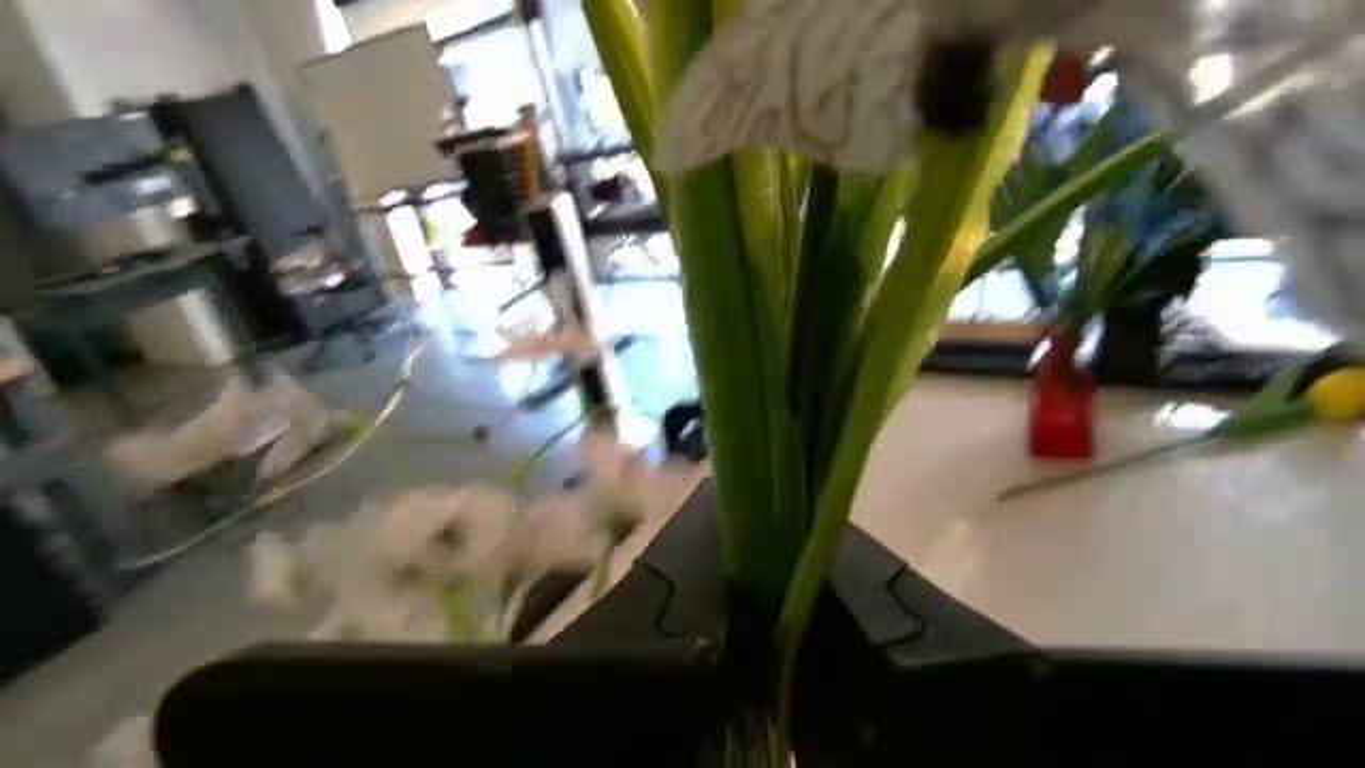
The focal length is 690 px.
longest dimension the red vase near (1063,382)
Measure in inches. 4.3
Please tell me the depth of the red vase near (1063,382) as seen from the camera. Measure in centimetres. 57.2
